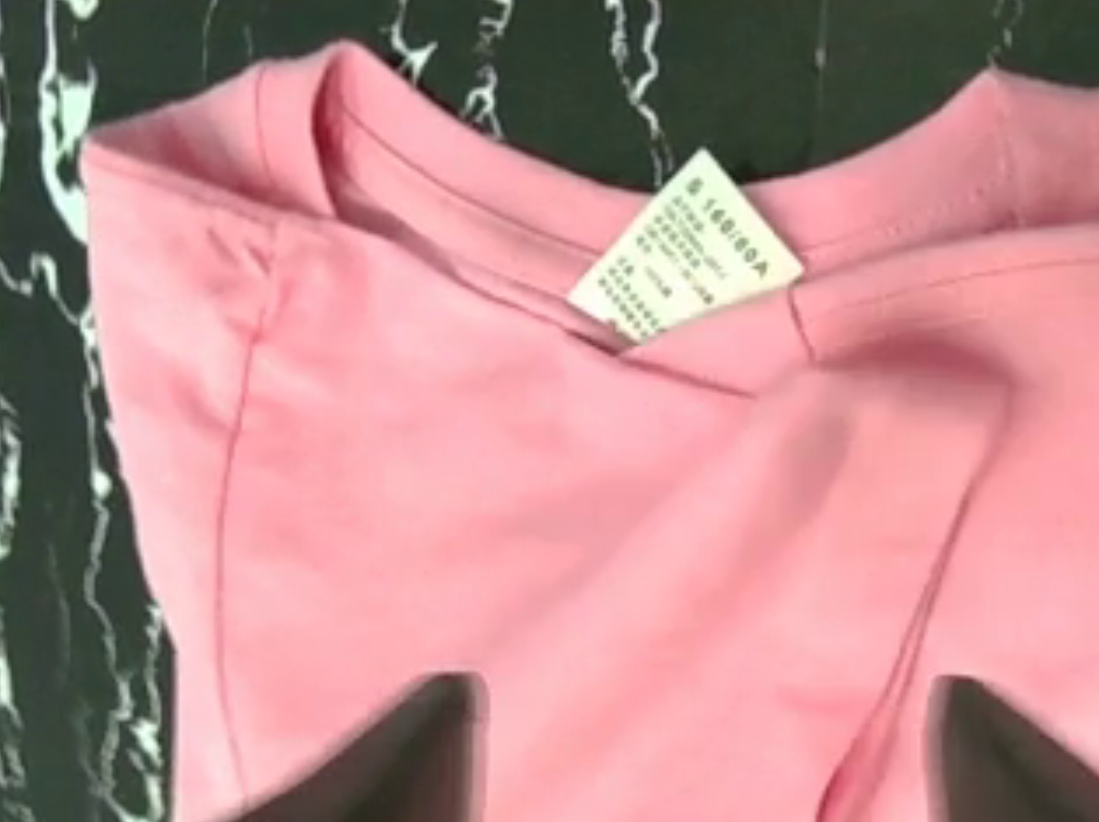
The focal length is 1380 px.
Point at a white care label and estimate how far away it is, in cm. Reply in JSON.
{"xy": [698, 250], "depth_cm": 25.6}
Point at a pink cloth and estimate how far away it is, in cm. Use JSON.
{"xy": [995, 452], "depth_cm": 23.0}
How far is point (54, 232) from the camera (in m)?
0.362
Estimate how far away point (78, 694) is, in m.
0.378
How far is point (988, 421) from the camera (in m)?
0.229
